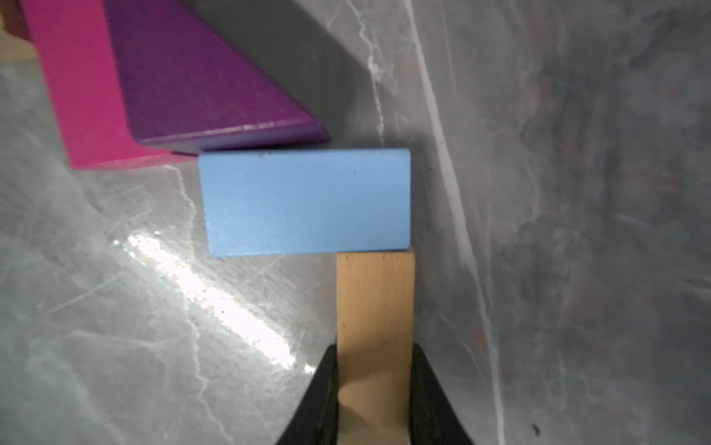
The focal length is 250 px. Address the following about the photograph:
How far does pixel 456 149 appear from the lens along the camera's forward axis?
90 mm

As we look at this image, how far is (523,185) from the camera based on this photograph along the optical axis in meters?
0.094

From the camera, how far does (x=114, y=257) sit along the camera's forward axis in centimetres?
8.7

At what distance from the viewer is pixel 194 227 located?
87 mm

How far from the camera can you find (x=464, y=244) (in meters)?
0.095

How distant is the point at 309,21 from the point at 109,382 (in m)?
0.140

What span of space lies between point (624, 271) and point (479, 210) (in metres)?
0.068

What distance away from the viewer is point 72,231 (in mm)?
85

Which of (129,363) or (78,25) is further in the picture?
(129,363)

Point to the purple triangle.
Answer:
(199, 76)

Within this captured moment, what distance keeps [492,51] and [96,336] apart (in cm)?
17.0

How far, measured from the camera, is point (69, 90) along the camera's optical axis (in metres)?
0.065

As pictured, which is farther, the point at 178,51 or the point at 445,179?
the point at 445,179

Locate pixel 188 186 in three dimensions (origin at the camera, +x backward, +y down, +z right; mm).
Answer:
(-85, -10, -58)

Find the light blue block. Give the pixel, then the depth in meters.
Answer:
(307, 201), 0.073 meters

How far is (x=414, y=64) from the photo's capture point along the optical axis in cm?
8.5

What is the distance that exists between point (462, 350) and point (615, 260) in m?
0.071

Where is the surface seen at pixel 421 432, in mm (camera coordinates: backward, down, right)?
(-68, 54, 17)
